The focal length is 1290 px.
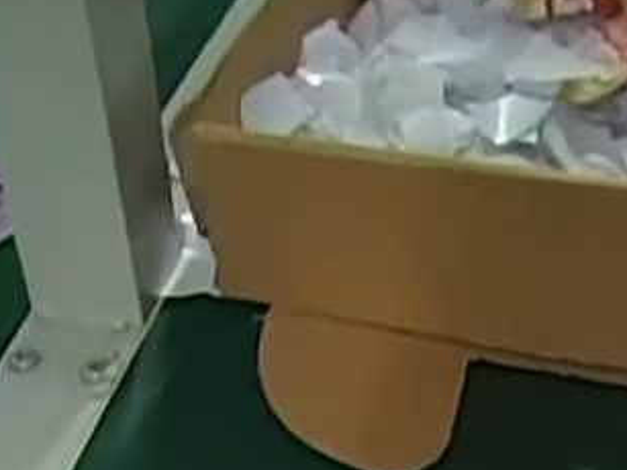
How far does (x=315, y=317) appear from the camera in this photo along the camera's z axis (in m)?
0.419

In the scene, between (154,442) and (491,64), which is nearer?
(154,442)

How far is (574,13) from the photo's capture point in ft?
1.685

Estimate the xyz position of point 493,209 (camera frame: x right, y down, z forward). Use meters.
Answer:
(0.050, -0.007, 0.366)

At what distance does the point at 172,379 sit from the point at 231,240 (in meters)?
0.048

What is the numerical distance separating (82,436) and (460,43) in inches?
8.50

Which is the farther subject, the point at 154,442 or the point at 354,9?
the point at 354,9

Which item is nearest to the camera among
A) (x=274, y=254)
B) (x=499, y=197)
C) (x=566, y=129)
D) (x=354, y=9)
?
(x=499, y=197)

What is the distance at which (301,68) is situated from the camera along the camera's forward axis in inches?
18.88

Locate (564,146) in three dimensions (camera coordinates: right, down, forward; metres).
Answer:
(0.085, -0.030, 0.443)

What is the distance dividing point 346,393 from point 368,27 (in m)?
0.162

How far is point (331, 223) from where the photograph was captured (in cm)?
38.9

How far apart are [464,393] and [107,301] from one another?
120 millimetres

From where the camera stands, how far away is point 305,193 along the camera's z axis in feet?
1.258

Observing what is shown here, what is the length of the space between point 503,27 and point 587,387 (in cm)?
17.8

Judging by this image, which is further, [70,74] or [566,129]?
[566,129]

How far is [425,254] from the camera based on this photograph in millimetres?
386

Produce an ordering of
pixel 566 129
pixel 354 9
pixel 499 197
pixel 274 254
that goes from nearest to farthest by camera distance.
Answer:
pixel 499 197, pixel 274 254, pixel 566 129, pixel 354 9

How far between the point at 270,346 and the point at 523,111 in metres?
0.120

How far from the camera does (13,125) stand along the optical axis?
390 mm

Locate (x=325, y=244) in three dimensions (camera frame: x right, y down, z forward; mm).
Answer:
(4, 3, 396)

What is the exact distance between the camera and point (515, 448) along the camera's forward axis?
1.241 ft

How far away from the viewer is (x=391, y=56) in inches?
19.15
